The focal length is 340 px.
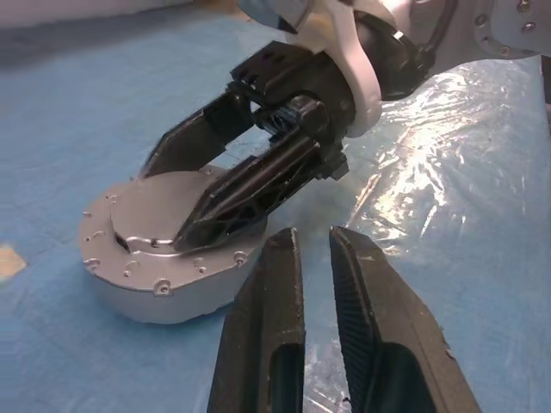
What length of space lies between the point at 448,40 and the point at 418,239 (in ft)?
0.385

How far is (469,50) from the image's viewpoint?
0.186m

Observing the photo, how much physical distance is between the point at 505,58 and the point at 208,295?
203mm

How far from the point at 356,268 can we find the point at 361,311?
0.011 meters

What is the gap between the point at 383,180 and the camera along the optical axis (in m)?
0.264

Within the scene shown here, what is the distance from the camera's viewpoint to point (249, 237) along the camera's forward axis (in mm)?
157

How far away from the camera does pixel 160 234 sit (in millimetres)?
148

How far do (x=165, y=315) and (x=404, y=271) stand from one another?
133 millimetres

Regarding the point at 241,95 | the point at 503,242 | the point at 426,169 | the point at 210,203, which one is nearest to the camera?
the point at 210,203

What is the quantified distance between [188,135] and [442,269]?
0.164 meters

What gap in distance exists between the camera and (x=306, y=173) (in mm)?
150

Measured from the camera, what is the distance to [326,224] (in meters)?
0.224

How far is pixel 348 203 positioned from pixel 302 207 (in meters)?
0.034

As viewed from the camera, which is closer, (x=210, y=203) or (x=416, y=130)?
(x=210, y=203)

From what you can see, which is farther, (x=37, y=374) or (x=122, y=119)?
(x=122, y=119)

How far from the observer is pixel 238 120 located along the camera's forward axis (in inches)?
7.46

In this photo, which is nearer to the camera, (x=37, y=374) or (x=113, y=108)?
(x=37, y=374)

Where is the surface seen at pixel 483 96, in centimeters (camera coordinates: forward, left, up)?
(40.1, -24.7, 13.6)

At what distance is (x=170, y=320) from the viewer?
0.150 m

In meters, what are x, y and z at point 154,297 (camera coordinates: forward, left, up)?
(0.138, 0.050, -0.036)

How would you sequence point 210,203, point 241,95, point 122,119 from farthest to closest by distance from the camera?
point 122,119 → point 241,95 → point 210,203

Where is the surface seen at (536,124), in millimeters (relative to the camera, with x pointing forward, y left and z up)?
(350, -273, 90)

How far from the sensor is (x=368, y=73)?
0.487 feet
